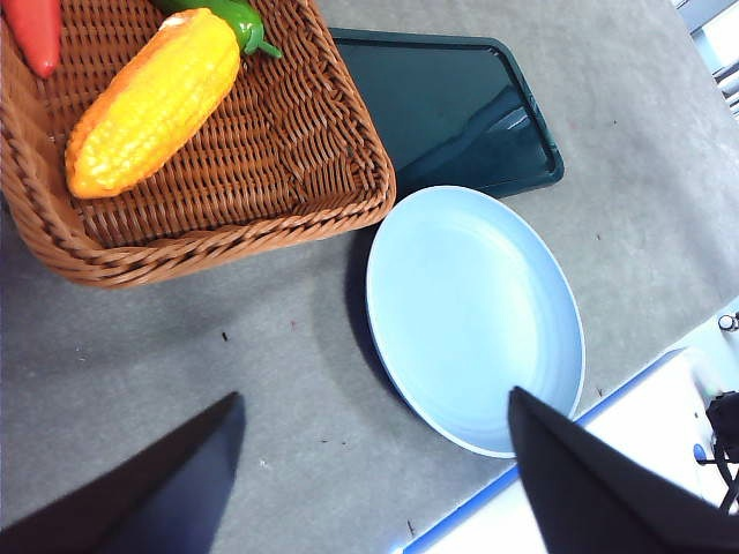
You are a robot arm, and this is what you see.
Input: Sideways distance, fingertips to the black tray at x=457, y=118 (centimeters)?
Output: 7 centimetres to the right
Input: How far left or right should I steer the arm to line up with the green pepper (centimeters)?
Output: 9 centimetres to the left
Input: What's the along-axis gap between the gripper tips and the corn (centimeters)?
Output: approximately 17 centimetres
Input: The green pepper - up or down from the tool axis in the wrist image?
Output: up
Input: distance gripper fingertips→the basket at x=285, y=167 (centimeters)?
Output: approximately 26 centimetres
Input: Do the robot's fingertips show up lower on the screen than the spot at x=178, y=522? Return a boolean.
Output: false
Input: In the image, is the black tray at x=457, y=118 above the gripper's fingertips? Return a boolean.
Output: true
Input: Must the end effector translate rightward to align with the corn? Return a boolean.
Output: false
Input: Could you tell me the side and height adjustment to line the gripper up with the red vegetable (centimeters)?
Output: 18 centimetres to the left / 10 centimetres up
